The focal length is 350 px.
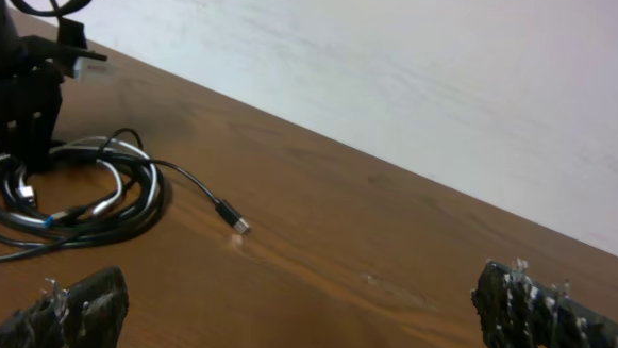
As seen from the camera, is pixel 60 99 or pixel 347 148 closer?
pixel 60 99

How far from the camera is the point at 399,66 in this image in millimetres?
552

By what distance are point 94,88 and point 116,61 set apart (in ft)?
0.460

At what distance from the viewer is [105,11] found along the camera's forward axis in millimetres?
639

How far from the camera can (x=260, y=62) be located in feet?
1.987

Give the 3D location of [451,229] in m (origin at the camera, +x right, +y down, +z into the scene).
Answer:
(0.201, 0.078, 0.493)

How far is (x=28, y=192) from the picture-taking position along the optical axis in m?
0.295

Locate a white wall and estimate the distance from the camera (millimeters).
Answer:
(385, 70), 560 millimeters

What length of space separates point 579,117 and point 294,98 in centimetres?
44.0

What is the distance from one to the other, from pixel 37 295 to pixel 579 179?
0.700 m

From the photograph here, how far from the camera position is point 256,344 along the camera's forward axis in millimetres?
260

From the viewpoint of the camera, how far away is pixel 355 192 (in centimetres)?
49.7

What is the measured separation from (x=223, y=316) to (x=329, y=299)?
0.098 meters

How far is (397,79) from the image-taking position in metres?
0.561

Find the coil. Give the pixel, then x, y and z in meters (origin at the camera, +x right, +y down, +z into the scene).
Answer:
(66,197), at (-0.231, 0.022, 0.318)

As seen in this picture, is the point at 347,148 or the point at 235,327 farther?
the point at 347,148

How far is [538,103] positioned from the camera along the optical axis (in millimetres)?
525

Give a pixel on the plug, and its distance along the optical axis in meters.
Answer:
(238, 225), 0.354 meters

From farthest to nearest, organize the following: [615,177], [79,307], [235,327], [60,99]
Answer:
[615,177] > [60,99] > [235,327] > [79,307]

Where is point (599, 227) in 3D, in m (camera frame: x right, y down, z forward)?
(0.476, 0.087, 0.578)
